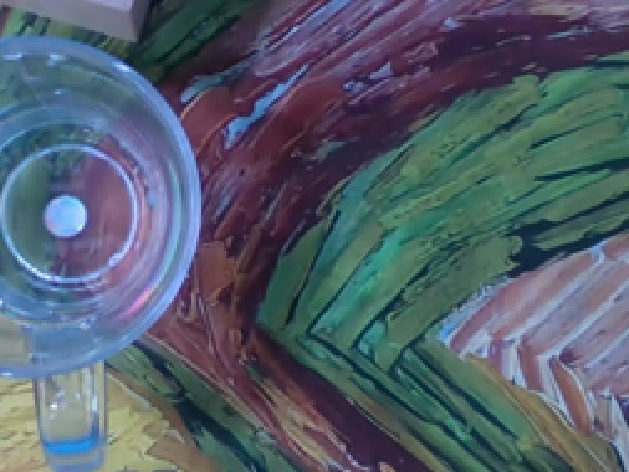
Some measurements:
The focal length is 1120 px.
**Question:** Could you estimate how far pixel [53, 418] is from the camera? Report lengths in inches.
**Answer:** Roughly 13.0 inches

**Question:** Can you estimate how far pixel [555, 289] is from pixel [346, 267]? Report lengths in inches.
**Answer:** Roughly 3.1 inches

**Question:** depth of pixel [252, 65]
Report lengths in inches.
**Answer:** Roughly 16.7 inches

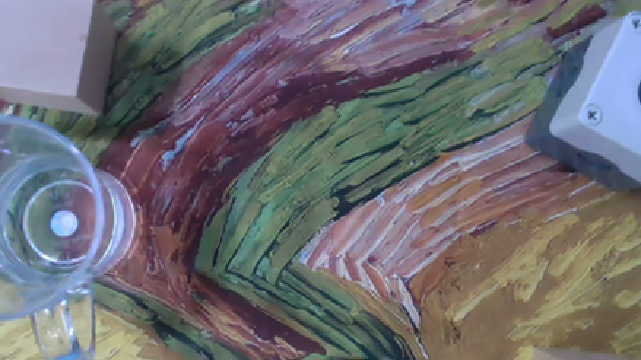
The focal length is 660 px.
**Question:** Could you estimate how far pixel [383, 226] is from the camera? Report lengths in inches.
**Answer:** Roughly 17.2 inches

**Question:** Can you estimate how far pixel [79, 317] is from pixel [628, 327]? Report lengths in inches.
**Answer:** Roughly 14.1 inches

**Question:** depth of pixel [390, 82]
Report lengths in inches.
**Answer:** Roughly 17.5 inches

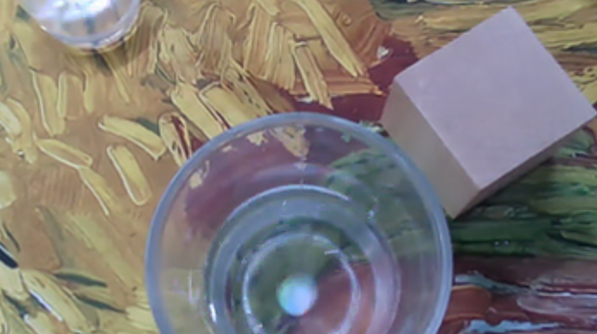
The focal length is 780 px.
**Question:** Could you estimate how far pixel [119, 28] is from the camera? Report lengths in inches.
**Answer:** Roughly 15.0 inches

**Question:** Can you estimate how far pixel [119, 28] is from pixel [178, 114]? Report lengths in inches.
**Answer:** Roughly 2.0 inches

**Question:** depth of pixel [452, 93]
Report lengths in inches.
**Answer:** Roughly 12.4 inches

